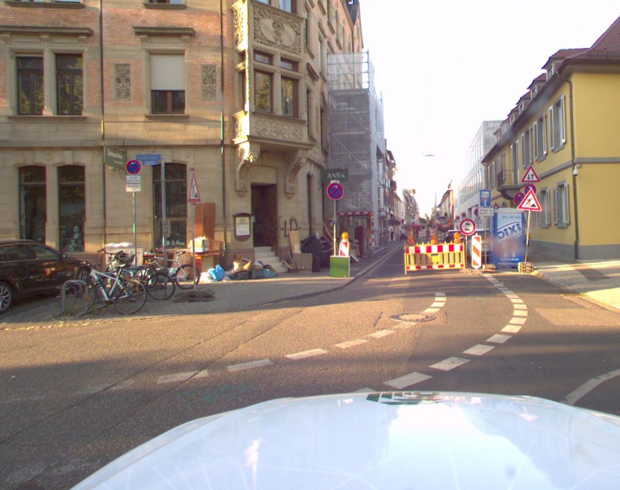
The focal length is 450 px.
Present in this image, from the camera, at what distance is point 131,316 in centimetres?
955

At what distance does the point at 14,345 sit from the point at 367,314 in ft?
17.2

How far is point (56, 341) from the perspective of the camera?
7.56 m

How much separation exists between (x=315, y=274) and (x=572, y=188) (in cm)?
1131

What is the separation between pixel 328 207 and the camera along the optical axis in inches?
925

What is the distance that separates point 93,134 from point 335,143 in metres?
12.6

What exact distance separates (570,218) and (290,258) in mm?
11915

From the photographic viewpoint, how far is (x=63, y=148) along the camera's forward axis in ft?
54.1

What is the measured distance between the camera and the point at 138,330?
809 centimetres

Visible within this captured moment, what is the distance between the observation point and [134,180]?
13.6m

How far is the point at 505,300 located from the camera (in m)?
8.92

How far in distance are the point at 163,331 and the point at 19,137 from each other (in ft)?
40.7

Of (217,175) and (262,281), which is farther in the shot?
(217,175)

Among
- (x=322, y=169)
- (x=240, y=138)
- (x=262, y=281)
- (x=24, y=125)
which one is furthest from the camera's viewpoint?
(x=322, y=169)

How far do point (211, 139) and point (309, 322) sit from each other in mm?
10148

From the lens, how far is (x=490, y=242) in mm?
18362

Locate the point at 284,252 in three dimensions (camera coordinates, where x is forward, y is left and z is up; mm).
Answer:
(17167, 807, -268)

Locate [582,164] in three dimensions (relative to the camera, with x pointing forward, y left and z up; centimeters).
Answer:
(1613, -1101, 318)

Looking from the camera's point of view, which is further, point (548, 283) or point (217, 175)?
point (217, 175)

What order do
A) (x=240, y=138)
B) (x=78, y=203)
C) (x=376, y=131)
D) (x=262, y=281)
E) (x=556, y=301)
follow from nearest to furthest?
1. (x=556, y=301)
2. (x=262, y=281)
3. (x=240, y=138)
4. (x=78, y=203)
5. (x=376, y=131)

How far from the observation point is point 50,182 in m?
16.7

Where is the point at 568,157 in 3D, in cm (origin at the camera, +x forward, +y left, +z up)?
(1725, -1109, 366)
